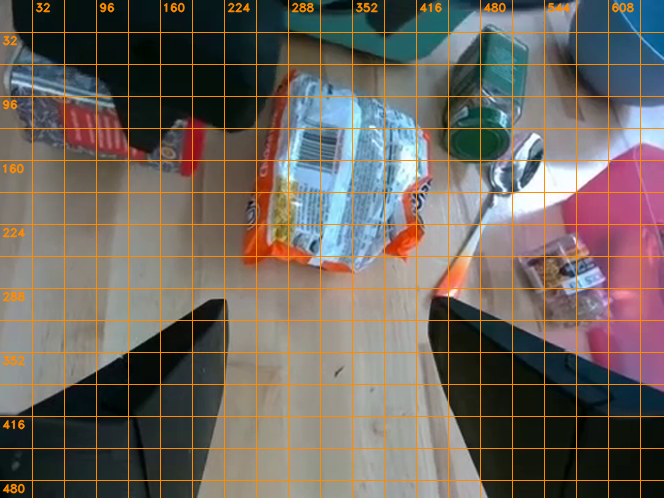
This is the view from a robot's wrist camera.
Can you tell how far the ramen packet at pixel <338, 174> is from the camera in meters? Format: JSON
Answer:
{"value_m": 0.258}
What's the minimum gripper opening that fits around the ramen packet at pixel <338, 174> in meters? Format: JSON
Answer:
{"value_m": 0.106}
